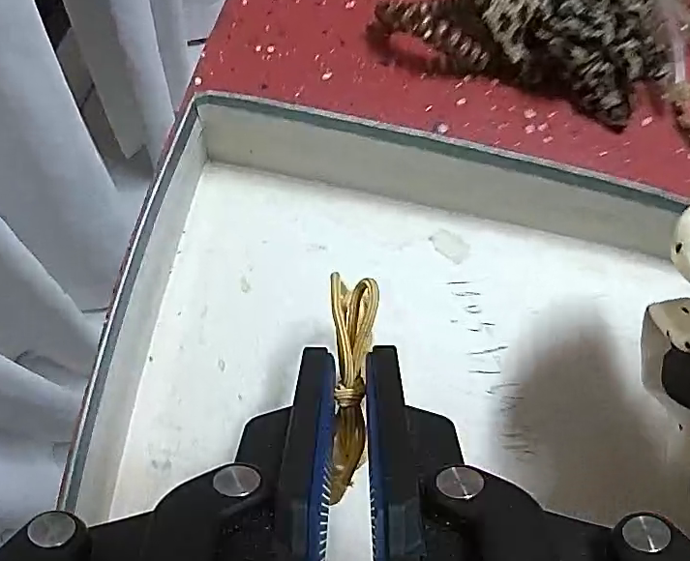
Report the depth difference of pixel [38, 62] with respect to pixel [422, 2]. Approx. 11.3 centimetres
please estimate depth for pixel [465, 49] Approx. 21.8 centimetres
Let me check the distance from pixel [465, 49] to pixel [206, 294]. Approx. 13.5 centimetres
